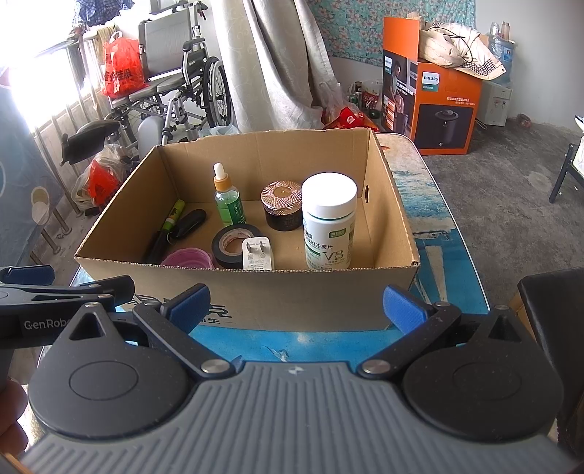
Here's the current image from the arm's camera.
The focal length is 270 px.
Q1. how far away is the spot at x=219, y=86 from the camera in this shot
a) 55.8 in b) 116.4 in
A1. a

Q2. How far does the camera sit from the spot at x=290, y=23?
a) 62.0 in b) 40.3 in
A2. b

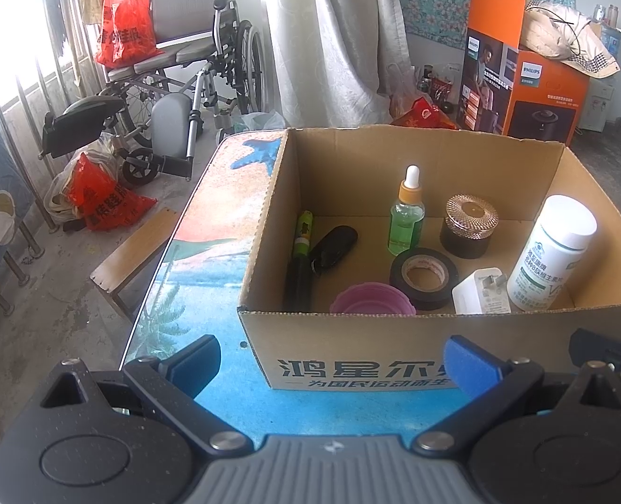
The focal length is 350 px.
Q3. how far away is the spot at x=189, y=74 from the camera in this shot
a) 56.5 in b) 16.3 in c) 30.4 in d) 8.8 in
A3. a

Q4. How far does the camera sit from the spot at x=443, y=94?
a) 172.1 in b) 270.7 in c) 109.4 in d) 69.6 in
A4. d

